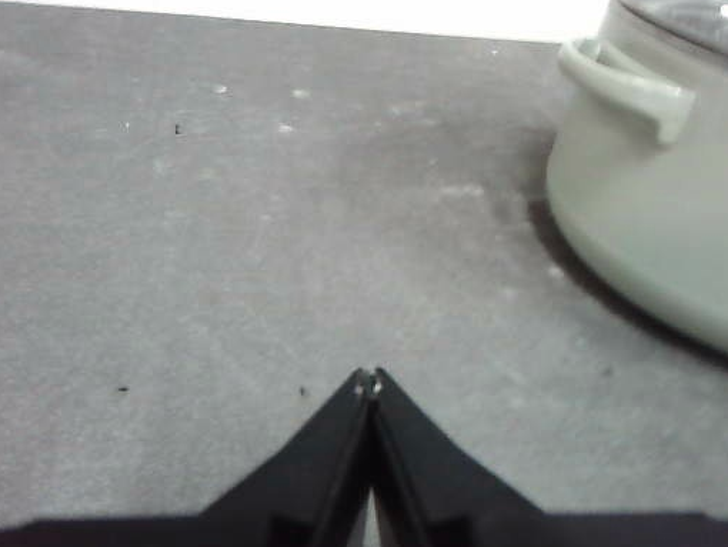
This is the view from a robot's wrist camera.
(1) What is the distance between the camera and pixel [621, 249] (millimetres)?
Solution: I'd estimate 321 millimetres.
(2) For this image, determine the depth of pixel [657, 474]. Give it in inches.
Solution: The camera is 10.4 inches from pixel [657, 474].
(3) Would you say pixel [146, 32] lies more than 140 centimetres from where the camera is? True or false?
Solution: false
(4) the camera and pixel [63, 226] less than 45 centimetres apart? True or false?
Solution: true
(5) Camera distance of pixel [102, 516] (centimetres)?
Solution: Maybe 22.1 centimetres.
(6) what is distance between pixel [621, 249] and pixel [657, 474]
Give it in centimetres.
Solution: I'd say 10.9 centimetres.
